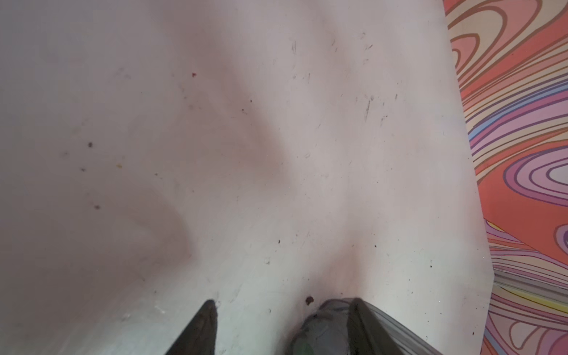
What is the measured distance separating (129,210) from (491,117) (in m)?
0.531

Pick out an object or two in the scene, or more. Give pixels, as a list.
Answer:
- smoky pink vase [310, 339]

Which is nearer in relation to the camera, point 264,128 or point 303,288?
point 264,128

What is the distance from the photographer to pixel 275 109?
0.444ft

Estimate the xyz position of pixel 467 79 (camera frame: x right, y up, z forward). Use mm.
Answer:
(288, 144, 385)

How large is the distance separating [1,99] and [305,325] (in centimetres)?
17.4

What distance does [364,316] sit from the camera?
8.3cm

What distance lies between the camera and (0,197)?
7.0cm

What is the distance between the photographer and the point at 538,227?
1.790 ft

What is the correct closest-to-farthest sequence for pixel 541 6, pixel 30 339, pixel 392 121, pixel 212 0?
pixel 30 339
pixel 212 0
pixel 392 121
pixel 541 6

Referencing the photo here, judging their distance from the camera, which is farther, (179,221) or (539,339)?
(539,339)

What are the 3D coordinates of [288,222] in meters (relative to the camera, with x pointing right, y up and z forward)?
(0.003, -0.026, 0.148)

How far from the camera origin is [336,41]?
0.548 feet

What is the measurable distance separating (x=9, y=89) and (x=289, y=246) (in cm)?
13.3

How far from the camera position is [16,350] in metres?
0.074

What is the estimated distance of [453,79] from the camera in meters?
0.339

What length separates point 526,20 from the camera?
11.89 inches

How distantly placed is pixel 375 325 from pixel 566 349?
3.062 ft
